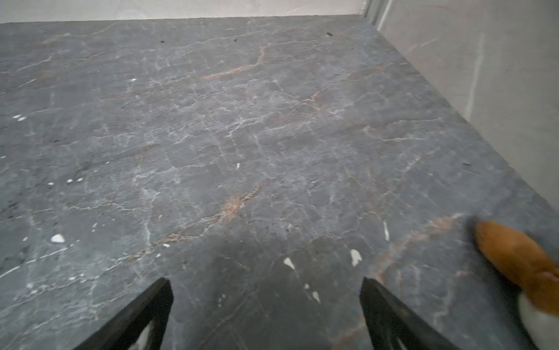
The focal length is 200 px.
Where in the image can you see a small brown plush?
[514,257]

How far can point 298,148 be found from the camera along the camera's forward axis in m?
0.188

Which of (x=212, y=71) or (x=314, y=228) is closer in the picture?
(x=314, y=228)

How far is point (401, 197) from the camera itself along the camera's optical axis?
0.164 metres

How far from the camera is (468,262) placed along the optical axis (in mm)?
138

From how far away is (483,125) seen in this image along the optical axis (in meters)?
0.261

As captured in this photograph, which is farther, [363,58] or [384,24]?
[384,24]

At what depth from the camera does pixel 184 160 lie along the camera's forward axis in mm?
175

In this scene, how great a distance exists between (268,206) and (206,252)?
0.054m

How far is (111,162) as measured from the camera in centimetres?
17.1

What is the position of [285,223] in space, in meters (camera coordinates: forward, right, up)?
(0.148, 0.011, -0.034)

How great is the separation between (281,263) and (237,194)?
0.059 metres

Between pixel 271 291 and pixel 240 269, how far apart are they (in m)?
0.024

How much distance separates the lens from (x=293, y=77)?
25.0cm

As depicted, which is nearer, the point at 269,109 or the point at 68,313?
the point at 68,313

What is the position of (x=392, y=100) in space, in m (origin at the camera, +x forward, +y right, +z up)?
(0.235, 0.146, 0.084)

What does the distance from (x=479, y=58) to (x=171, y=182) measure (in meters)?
0.403

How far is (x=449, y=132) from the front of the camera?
0.209 meters
